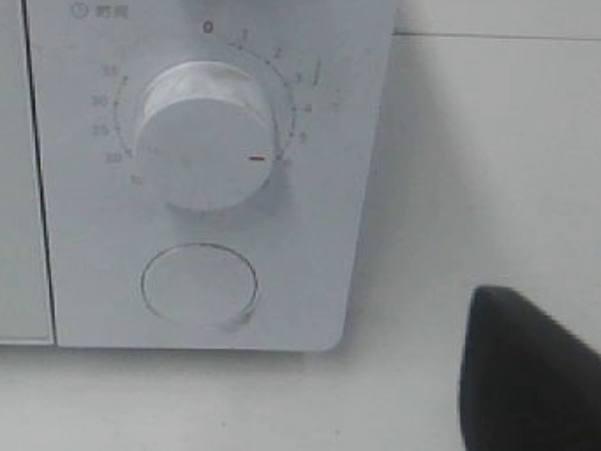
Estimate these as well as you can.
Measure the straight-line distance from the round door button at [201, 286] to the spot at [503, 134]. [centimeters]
It comes to 21.0cm.

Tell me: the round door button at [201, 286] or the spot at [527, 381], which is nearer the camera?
The spot at [527, 381] is nearer the lens.

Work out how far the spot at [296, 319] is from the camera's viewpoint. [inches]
Its depth is about 11.3in.

